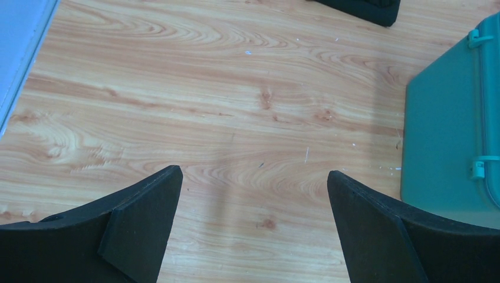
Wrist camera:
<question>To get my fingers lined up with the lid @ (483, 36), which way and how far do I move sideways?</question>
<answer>Right: 23.8 centimeters.</answer>
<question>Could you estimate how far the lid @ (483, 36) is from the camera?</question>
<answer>26.4 centimeters.</answer>
